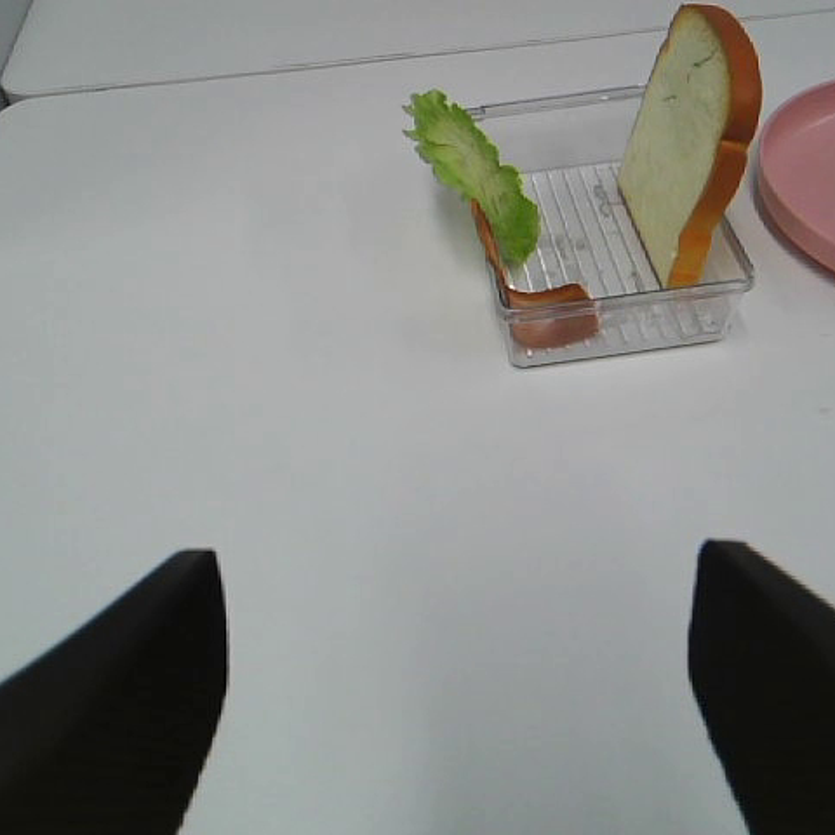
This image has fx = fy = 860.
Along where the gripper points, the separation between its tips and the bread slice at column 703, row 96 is 0.359 m.
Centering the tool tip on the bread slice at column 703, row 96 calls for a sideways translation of 0.132 m to the right.
